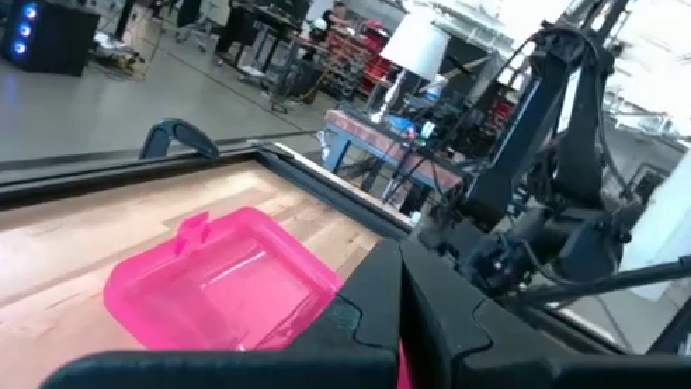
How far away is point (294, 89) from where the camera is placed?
15.142 ft

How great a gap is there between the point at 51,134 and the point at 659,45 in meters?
4.690

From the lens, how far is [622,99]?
13.417 feet

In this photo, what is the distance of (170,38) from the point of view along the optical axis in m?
4.734

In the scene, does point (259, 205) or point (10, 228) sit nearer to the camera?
point (10, 228)

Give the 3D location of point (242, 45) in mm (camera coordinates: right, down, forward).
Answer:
(-1067, -1543, 4707)

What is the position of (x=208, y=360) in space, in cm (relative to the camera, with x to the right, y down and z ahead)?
(-1.1, 1.3, 3.6)

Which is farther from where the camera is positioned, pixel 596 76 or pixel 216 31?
pixel 216 31

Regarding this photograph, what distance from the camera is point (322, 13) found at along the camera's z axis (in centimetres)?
467.4

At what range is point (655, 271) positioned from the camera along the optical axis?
0.629 meters

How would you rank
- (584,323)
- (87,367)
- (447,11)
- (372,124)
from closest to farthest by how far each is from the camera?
(87,367), (584,323), (372,124), (447,11)

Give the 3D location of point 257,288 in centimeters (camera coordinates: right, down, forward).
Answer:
(-8.4, 9.0, 44.3)

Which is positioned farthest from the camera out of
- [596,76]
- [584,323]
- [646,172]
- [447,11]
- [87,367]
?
[447,11]

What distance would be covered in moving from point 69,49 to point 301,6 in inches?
88.03

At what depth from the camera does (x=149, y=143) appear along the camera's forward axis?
645 mm

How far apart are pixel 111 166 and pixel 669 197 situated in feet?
13.314

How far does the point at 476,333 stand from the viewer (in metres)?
0.063

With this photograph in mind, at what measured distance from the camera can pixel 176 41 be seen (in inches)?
187.39

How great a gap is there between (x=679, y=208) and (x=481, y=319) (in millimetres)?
4197

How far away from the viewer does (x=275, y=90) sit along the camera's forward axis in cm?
459.6

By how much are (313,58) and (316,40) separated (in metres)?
0.193

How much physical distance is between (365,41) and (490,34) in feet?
4.078

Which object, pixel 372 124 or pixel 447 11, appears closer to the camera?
pixel 372 124
